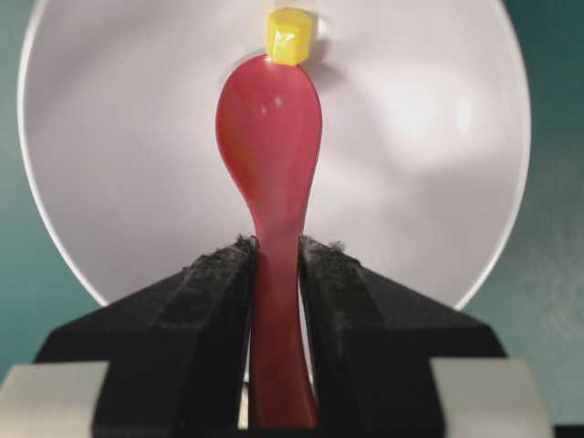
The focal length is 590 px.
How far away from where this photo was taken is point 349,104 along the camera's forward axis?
0.715 ft

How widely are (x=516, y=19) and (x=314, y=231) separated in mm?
106

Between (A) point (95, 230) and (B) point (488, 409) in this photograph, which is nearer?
(B) point (488, 409)

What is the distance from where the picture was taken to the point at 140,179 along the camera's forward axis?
217 millimetres

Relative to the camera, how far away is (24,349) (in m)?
0.283

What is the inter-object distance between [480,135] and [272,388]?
4.04 inches

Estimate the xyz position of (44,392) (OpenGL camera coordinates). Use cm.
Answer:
(-3.0, -2.0, -7.2)

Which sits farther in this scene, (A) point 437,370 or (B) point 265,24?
(B) point 265,24

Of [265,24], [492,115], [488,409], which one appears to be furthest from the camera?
[265,24]

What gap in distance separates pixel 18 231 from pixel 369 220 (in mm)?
154

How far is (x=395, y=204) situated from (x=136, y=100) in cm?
10.2

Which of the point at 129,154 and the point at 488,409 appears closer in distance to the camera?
the point at 488,409

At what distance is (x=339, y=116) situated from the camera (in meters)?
0.220

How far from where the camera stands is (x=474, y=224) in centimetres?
19.2

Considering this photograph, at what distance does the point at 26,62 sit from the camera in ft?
0.553

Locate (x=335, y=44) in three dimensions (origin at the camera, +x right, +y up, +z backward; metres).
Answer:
(0.017, 0.065, -0.210)

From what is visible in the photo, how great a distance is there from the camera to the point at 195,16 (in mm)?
200

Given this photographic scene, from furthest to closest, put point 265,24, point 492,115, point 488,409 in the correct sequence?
point 265,24
point 492,115
point 488,409

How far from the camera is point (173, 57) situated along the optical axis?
8.23 inches

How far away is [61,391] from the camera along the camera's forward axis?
0.072m

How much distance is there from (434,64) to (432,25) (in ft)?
0.047

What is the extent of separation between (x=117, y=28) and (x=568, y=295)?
19.7cm

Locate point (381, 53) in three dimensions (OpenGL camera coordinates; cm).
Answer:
(3.2, 6.0, -20.5)
